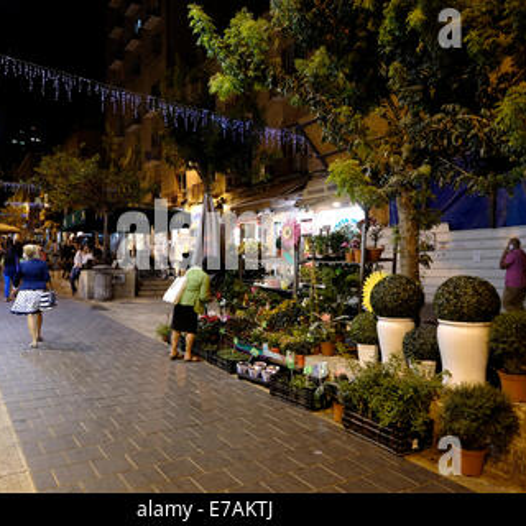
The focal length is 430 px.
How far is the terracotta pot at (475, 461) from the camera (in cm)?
359.5
